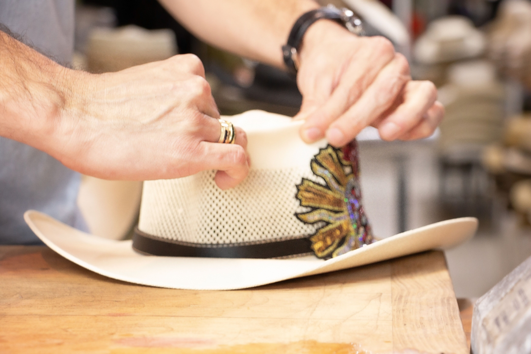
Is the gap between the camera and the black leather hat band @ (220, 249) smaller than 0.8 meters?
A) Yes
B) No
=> A)
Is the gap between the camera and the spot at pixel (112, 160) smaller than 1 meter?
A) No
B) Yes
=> B)
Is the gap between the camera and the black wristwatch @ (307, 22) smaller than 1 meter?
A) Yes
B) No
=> A)
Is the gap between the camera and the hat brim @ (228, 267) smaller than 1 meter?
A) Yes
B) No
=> A)
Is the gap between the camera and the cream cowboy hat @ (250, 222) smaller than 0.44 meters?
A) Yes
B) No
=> B)
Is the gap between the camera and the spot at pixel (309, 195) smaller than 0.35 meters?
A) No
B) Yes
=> A)
